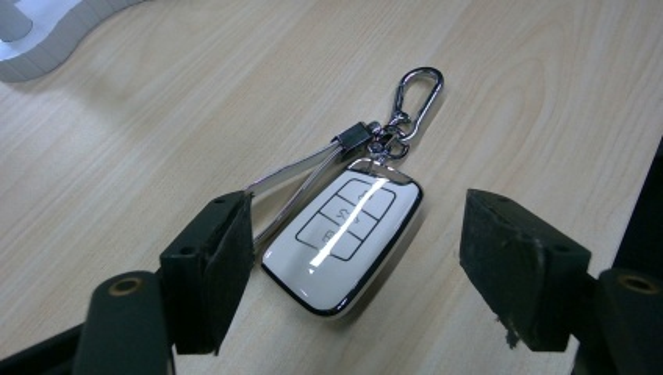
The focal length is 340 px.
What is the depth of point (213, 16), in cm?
21.2
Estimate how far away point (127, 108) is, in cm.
18.8
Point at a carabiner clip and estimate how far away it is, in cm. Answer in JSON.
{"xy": [427, 72], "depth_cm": 17.2}
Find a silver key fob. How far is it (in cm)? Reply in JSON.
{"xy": [327, 253], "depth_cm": 12.6}
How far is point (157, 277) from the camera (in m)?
0.067
